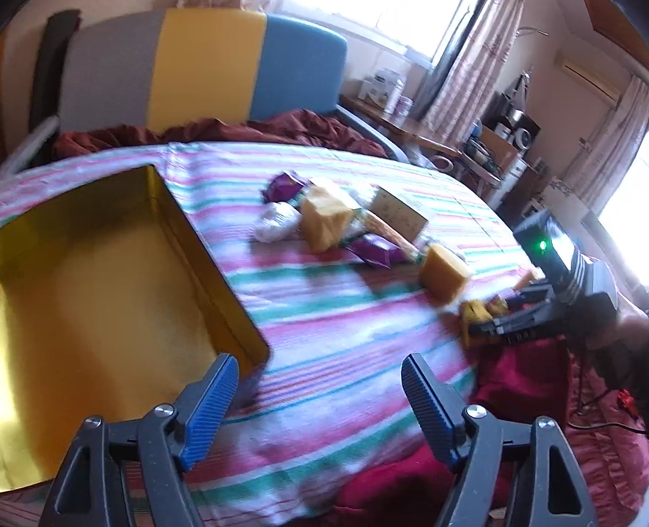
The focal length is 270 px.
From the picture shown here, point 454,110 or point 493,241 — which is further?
point 454,110

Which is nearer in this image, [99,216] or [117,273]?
[117,273]

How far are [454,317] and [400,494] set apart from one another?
0.231 metres

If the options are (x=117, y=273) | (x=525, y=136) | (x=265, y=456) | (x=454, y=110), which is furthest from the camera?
(x=525, y=136)

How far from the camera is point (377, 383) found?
21.5 centimetres

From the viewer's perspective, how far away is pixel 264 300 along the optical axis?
239mm

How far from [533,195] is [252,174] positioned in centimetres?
293.6

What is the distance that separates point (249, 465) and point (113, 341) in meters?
0.145

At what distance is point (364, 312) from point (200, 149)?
1.285ft

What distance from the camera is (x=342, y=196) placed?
1.087 feet

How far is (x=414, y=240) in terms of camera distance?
1.327 feet

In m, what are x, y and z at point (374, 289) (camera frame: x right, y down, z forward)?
(0.057, 0.029, 0.301)

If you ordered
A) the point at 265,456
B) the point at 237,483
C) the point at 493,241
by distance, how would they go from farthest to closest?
the point at 493,241, the point at 265,456, the point at 237,483

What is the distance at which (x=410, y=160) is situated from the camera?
119.7 centimetres

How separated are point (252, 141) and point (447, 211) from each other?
1.494 feet

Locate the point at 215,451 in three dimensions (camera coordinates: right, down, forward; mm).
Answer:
(-74, 126, 138)

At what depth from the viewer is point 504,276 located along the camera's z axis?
0.461 metres

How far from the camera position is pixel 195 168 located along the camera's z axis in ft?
1.208

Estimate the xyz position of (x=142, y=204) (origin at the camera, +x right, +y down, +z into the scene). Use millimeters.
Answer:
(-225, -78, 274)

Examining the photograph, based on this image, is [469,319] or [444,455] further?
[469,319]

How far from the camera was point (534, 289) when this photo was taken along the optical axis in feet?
0.811

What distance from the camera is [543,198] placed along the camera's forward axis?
2072mm

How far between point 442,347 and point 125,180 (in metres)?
0.415
